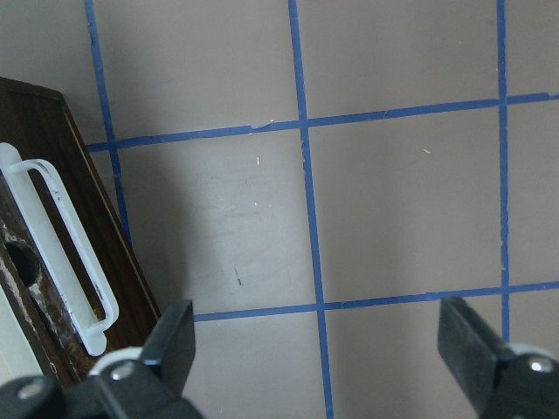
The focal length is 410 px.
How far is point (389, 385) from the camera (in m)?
0.552
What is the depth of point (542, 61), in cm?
47.5
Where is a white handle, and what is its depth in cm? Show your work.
Pixel: (90, 329)
Opposite edges: (24, 161), (104, 330)
Size in pixels = √((104 - 24)² + (330 - 161)²) = 187 px
Real size ≈ 16.3 cm
Depth = focal length × real size / size in pixels = 410 × 16.3 / 187 = 35.7 cm
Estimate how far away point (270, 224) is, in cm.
51.8
